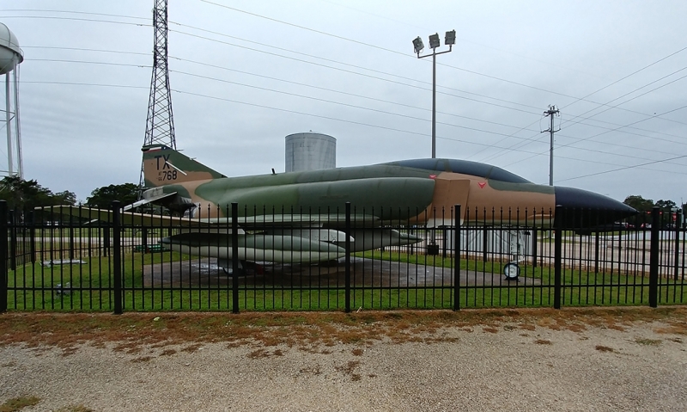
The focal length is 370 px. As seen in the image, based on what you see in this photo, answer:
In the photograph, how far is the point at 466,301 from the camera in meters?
7.00

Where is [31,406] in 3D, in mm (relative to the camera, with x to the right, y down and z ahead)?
(-2881, 1847, 3430)

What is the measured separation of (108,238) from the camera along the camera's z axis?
7719 millimetres

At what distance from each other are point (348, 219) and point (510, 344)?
307cm

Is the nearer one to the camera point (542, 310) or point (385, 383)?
point (385, 383)

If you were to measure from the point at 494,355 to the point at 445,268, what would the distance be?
26.6 feet

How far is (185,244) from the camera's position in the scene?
9.78 metres

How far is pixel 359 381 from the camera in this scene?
394cm

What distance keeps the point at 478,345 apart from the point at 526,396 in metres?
1.41

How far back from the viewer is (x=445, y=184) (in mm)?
10117

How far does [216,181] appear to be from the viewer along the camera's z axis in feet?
47.6

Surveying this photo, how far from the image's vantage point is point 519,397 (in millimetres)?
3594

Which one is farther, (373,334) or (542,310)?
(542,310)

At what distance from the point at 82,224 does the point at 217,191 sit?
7.59 meters

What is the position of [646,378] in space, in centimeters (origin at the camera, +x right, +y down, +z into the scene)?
(330, 187, 405)

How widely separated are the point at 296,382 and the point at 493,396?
1975 millimetres

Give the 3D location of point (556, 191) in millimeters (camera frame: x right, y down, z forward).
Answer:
(5662, -389, 9898)

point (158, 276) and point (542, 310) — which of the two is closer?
point (542, 310)

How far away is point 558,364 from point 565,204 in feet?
21.2

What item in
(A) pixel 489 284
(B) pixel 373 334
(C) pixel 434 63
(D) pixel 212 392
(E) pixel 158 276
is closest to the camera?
(D) pixel 212 392

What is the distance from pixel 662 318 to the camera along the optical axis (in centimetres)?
638

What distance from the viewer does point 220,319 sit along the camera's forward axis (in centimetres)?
616

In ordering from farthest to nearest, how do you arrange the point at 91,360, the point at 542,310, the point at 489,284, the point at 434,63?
the point at 434,63 > the point at 489,284 > the point at 542,310 > the point at 91,360
